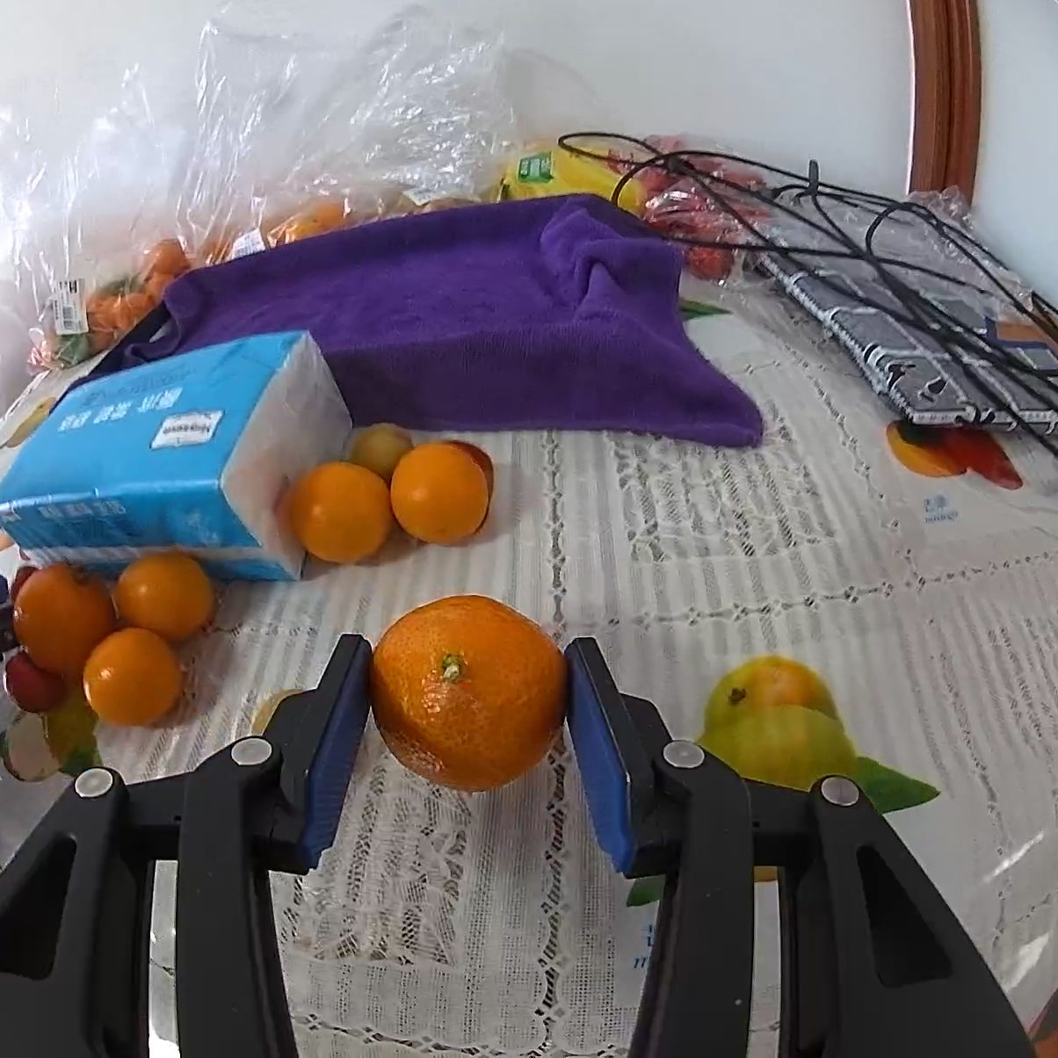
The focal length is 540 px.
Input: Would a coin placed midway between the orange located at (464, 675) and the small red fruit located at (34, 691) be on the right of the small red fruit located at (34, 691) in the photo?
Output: yes
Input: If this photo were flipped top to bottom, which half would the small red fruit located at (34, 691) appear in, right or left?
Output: left
